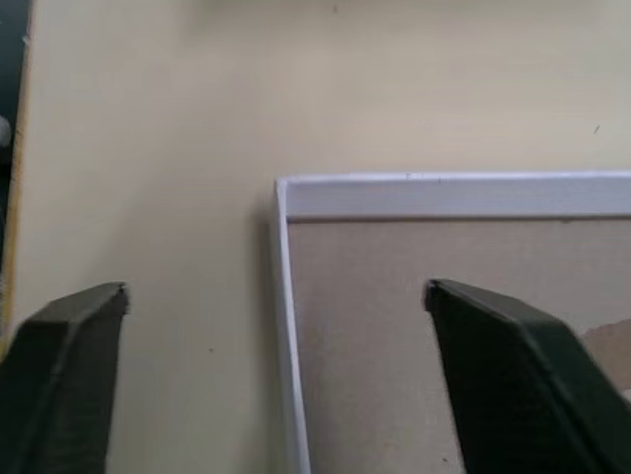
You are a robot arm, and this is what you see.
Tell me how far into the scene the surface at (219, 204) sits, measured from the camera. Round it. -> Roughly 18 cm.
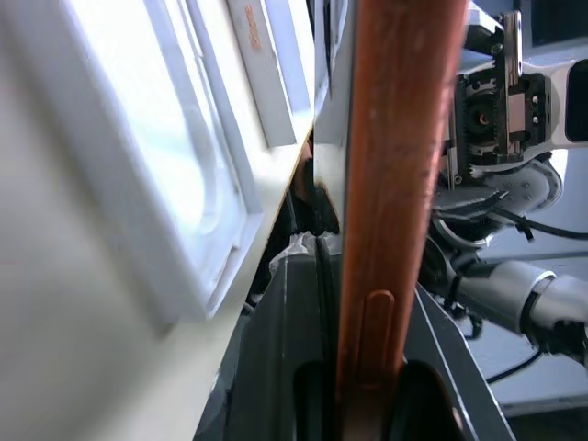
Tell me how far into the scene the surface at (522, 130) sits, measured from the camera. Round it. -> Roughly 20 cm.
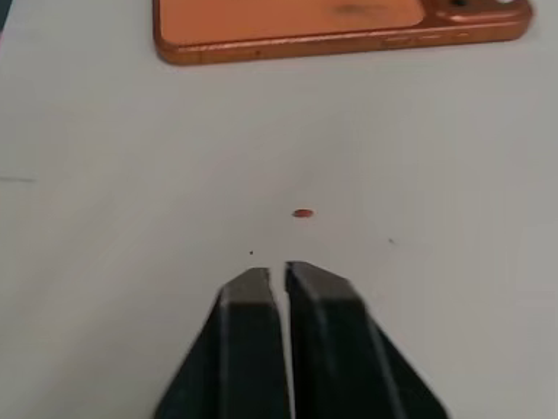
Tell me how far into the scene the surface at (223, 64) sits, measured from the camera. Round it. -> Roughly 23 cm.
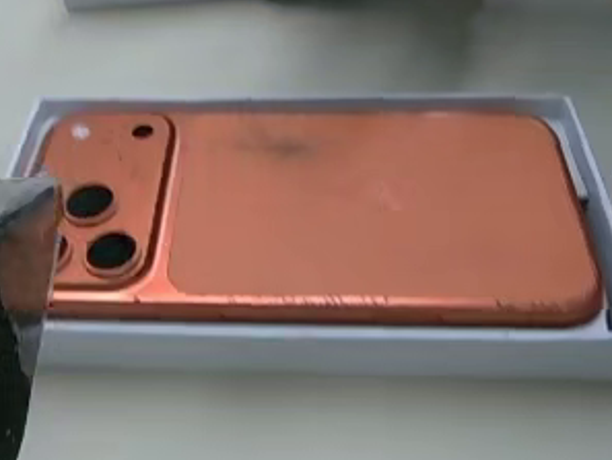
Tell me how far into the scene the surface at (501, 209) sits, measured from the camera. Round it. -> Roughly 24 cm.
